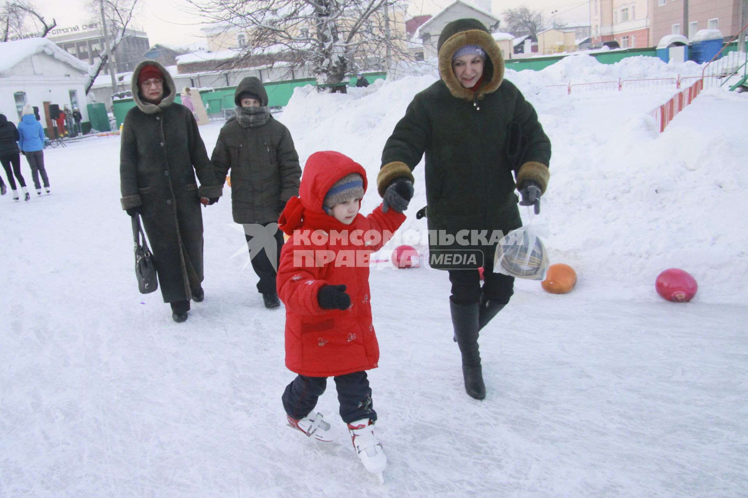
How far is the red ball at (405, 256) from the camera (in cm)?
503.9
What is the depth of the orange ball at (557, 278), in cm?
415.6
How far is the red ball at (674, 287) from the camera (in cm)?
379.1
